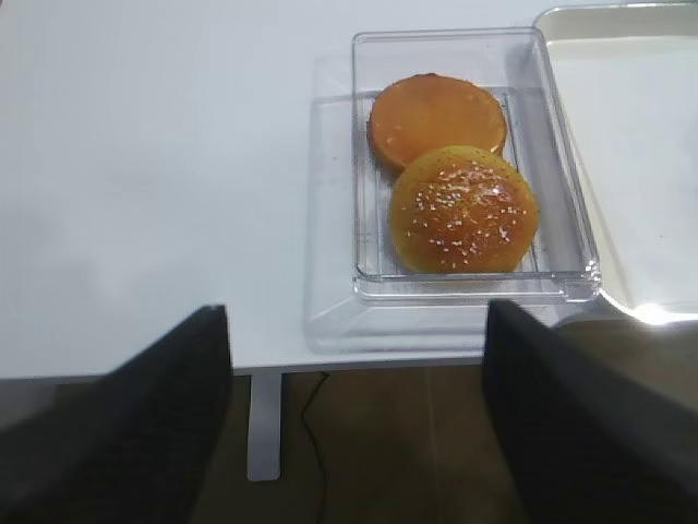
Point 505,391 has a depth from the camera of 4.2 in.
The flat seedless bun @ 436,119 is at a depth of 14.8 in.
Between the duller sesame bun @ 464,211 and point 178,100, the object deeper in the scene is point 178,100.
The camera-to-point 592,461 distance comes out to 2.8 in.
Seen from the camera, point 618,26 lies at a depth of 16.7 in.
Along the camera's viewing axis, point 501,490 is 40.8 in out.
